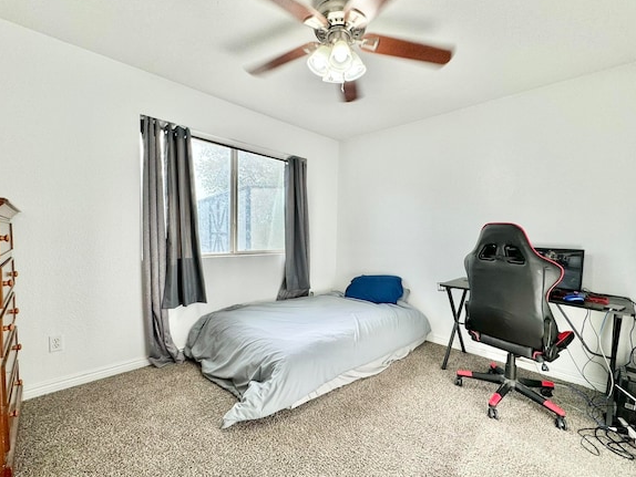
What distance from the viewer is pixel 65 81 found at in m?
2.18

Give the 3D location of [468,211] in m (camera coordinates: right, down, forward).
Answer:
(1.44, -0.25, 2.92)

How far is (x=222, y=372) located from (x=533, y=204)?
2815 mm

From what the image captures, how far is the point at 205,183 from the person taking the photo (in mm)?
2956

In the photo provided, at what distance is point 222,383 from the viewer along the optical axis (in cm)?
220

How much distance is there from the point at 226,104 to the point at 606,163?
10.4 feet

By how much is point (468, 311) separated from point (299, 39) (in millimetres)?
2150

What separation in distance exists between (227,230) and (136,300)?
1.01m

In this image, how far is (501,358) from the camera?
2.70 meters

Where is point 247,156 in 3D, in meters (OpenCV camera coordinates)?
(-0.73, -0.85, 3.27)

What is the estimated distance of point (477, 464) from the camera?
57.8 inches

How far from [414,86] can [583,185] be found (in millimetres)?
1509

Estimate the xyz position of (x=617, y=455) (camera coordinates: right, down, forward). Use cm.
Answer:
(156, 113, 152)

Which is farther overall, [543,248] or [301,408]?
[543,248]

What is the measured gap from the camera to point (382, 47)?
1.73 metres

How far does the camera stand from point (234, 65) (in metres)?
2.40

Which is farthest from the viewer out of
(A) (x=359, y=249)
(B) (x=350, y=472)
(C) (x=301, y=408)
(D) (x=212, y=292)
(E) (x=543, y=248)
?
(A) (x=359, y=249)

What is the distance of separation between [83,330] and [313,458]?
188 cm

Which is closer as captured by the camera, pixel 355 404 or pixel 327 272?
pixel 355 404

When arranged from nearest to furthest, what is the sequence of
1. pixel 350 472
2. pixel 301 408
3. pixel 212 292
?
pixel 350 472, pixel 301 408, pixel 212 292

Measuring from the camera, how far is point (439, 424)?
1786 millimetres

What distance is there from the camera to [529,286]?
178 cm

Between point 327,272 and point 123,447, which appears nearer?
point 123,447
